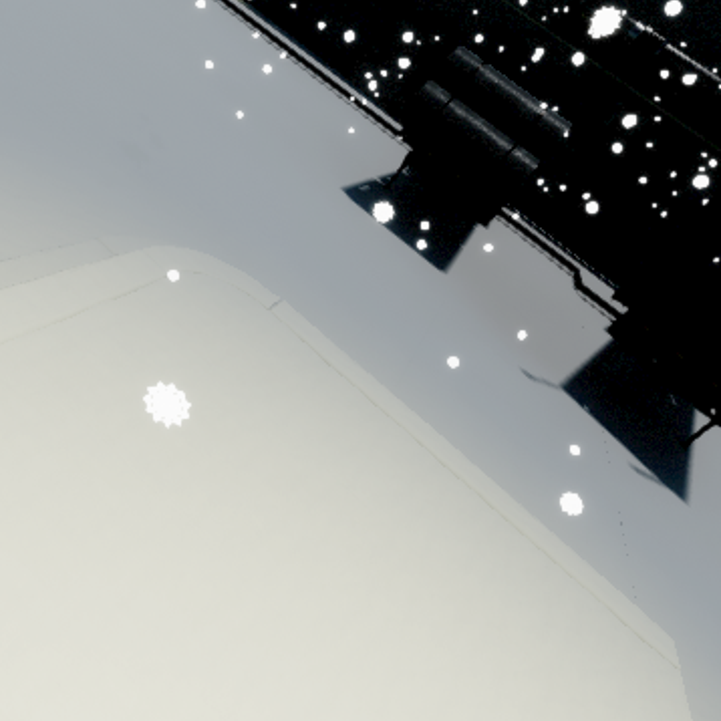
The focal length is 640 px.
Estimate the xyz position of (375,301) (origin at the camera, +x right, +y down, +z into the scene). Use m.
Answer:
(0.16, -0.81, 8.39)

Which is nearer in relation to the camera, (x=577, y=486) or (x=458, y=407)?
(x=458, y=407)

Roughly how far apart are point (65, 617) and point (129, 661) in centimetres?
32

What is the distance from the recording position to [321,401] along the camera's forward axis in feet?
17.1

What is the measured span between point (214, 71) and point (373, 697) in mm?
11973

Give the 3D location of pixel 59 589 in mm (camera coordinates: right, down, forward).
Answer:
(-1289, 953, 2766)

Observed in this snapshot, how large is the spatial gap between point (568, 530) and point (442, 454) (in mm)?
2050

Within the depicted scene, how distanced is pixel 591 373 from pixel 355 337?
6738mm

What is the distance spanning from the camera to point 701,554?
29.6ft

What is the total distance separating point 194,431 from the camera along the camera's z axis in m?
4.00

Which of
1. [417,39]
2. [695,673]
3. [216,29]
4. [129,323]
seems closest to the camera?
[129,323]

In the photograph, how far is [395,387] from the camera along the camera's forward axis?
22.7 feet

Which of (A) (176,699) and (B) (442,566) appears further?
(B) (442,566)

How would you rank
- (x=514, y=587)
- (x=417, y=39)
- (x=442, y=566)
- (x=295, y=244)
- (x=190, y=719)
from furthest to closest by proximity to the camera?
(x=417, y=39), (x=295, y=244), (x=514, y=587), (x=442, y=566), (x=190, y=719)

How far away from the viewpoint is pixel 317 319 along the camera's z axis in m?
6.93

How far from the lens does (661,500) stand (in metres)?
9.62

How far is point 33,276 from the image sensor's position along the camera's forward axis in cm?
425

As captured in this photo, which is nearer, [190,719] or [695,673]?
[190,719]

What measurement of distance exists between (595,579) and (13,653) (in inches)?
189

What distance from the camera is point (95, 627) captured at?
9.13ft

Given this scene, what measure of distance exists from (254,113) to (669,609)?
9.76m

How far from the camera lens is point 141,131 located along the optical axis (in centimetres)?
762

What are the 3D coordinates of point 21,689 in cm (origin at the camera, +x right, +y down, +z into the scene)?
(-126, 119, 243)
